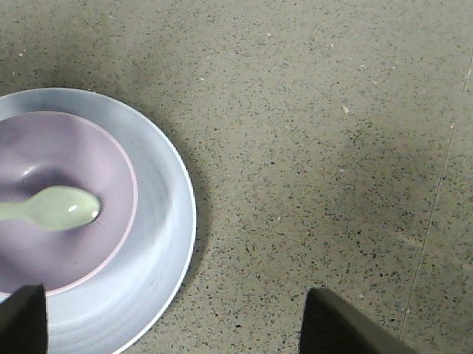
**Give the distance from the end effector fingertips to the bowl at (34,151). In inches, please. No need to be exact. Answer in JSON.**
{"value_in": 10}

